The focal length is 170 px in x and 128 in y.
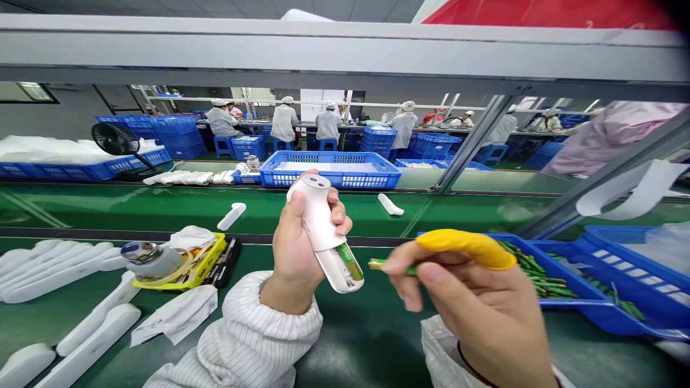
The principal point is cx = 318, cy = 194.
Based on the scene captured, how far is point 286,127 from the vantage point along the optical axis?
3.090m

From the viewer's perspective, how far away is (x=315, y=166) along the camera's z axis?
1.038 m

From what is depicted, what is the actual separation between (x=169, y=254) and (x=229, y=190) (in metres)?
0.543

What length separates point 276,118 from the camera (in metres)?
3.121

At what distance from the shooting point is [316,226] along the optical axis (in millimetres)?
155

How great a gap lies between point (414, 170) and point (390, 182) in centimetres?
119.3

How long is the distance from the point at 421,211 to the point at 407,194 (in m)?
0.151

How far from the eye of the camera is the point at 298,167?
1053 mm

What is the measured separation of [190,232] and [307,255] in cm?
36.0

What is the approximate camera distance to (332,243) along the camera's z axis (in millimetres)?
151

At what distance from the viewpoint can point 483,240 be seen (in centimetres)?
9.9

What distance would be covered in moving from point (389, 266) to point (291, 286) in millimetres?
87

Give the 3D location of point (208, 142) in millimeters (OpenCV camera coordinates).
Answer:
(-2320, -1464, 3570)

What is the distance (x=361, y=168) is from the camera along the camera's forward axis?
1047mm

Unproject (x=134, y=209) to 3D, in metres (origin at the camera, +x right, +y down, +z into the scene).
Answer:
(-0.990, 0.110, 0.907)

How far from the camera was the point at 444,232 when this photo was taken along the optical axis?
10.5 centimetres

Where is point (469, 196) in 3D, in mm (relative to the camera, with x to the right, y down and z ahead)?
(756, 11, 842)
